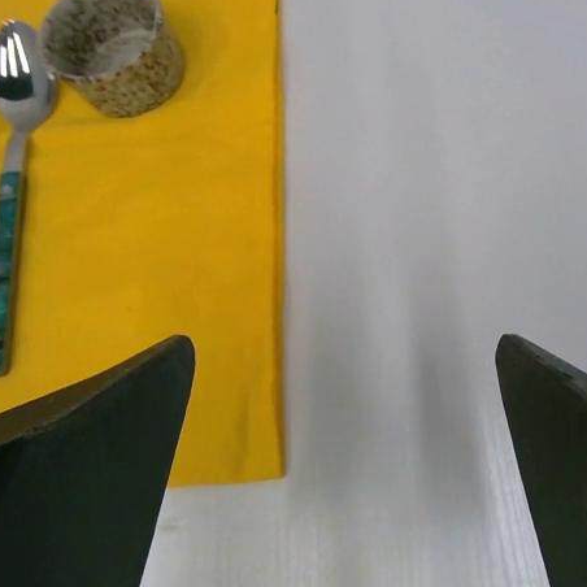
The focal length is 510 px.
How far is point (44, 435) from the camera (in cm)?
8.0
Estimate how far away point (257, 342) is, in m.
0.248
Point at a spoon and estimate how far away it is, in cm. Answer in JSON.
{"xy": [24, 86], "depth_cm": 29.5}
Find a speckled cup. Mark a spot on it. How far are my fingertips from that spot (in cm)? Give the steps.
Where the fingertips would meet: at (344, 348), depth: about 14.9 cm
Speckled cup: at (107, 40), depth: about 30.9 cm
Ahead = object depth - fingertip depth = 30.9 - 14.9 = 16.0 cm
Right of the fingertips: about -15.0 cm
Down from the fingertips: about -16.7 cm
Straight-line distance = sqrt(ahead^2 + right^2 + down^2) = sqrt(16.0^2 + (-15.0)^2 + (-16.7)^2) = 27.6 cm
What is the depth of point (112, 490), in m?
0.101
